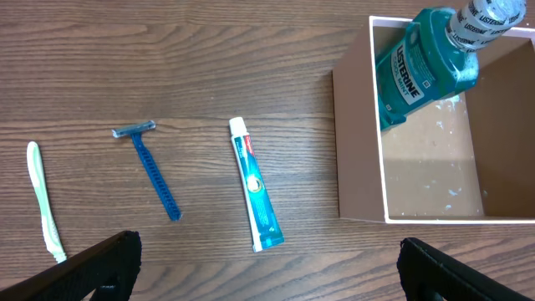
Want the bottle near x=428, y=69 closer to the image centre? Push it from which side, left or right?
right
If the photo were cut along a vertical line running between the toothpaste tube and the bottle near x=428, y=69, which piece would hold the toothpaste tube, the right or left one?
left
